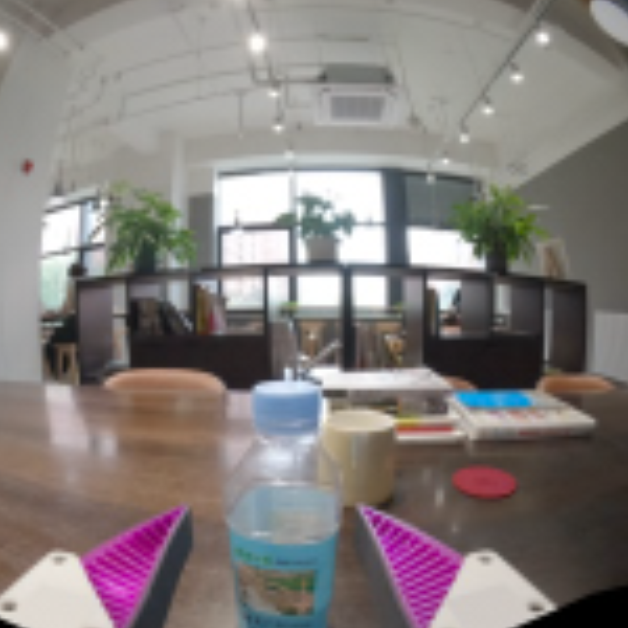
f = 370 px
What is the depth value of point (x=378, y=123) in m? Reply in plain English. I'd estimate 3.80 m.
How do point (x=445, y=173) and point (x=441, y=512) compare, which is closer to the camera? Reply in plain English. Pretty sure it's point (x=441, y=512).
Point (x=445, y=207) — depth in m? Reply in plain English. It's 6.24 m away.
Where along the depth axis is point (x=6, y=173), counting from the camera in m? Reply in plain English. About 2.02 m from the camera.
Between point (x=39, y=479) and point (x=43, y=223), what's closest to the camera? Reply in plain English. Point (x=39, y=479) is nearer.
